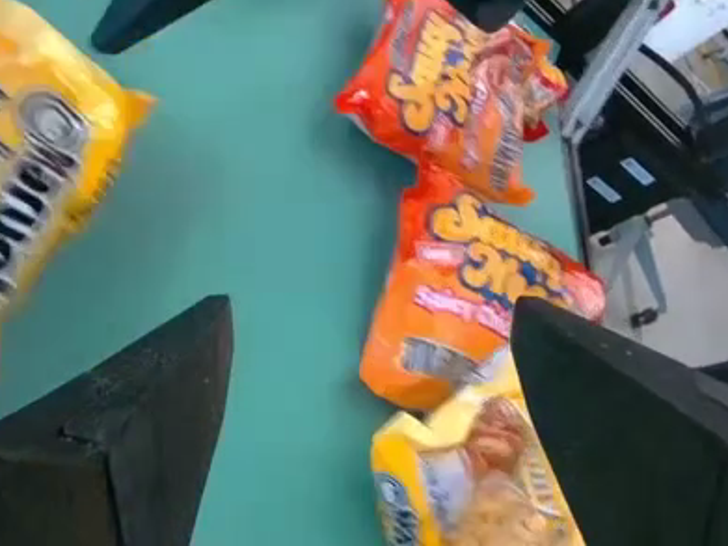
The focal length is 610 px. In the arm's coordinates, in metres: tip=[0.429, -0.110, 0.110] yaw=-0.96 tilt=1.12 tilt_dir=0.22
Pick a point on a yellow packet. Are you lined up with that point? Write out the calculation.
Yellow packet: at (470, 492)
Where the gripper would land, going straight down: (132, 452)
Error right in the picture ~ 0.103 m
Error up in the picture ~ -0.005 m
Picture right, in the arm's axes = (cos(yaw), sin(yaw)) = (cos(-0.96), sin(-0.96)) = (0.574, -0.819)
Picture up, in the arm's axes = (-sin(yaw), cos(yaw)) = (0.819, 0.574)
Move = error right * picture right + error up * picture up = 0.103 * (0.574, -0.819) + (-0.005) * (0.819, 0.574) = (0.055, -0.087) m
Target = tip + move = (0.429, -0.110) + (0.055, -0.087) = (0.484, -0.197) m
Length of the move = sqrt(0.055**2 + (-0.087)**2) = 0.103 m
Lined up (within 0.02 m)? 0.103 >= 0.02, so no
